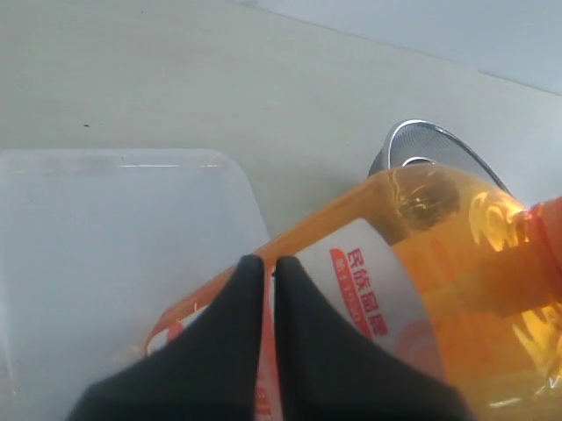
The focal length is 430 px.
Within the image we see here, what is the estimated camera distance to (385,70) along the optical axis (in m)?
0.64

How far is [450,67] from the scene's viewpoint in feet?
2.57

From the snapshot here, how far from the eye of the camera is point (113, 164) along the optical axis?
30.9 centimetres

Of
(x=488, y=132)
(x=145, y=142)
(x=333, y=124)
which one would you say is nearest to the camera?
(x=145, y=142)

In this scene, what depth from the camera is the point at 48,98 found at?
31.0cm

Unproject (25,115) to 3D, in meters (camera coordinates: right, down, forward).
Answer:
(-0.171, -0.051, 0.294)

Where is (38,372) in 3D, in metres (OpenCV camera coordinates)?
(-0.124, 0.093, 0.224)

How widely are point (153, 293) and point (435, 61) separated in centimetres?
66.3

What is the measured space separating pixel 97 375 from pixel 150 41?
287mm

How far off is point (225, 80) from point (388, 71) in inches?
12.08

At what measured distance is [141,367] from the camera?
0.07 m

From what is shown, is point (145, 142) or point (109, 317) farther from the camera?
point (145, 142)

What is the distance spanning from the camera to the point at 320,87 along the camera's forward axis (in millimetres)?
514

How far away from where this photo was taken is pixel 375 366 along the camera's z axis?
71mm

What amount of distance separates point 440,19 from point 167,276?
0.59 m

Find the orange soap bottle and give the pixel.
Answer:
[457, 254]

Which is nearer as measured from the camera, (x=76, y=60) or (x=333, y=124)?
(x=76, y=60)

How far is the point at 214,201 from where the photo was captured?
0.34m
